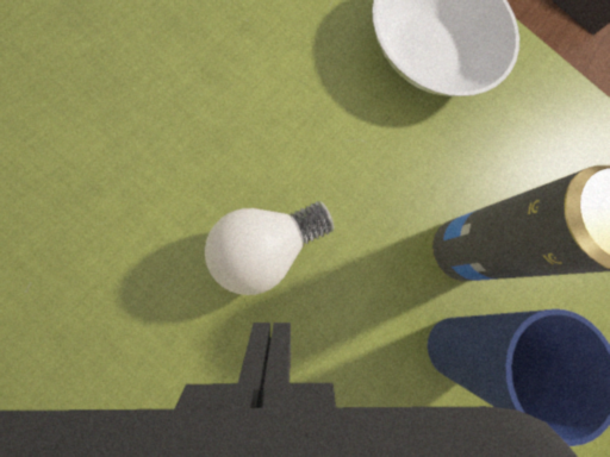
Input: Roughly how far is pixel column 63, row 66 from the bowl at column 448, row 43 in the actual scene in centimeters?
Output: 33.5 centimeters
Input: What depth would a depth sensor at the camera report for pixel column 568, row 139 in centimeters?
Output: 33.4 centimeters
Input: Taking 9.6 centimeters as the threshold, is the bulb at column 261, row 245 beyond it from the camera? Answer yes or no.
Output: yes
